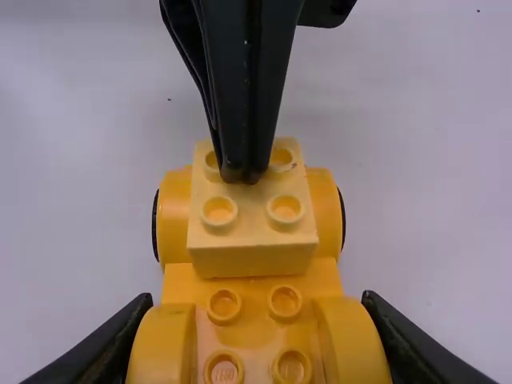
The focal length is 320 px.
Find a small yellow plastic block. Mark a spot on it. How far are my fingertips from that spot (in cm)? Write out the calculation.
Where the fingertips would meet: at (259, 310), depth ~ 9.5 cm
Small yellow plastic block: at (248, 230), depth ~ 7.8 cm
Forward = object depth - fingertip depth = 7.8 - 9.5 = -1.7 cm
Right of the fingertips ~ -0.3 cm
Down from the fingertips ~ -2.6 cm
Straight-line distance = sqrt(forward**2 + right**2 + down**2) = sqrt((-1.7)**2 + (-0.3)**2 + (-2.6)**2) = 3.1 cm
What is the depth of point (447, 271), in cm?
11.6
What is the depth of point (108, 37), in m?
0.221
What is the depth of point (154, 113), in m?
0.168
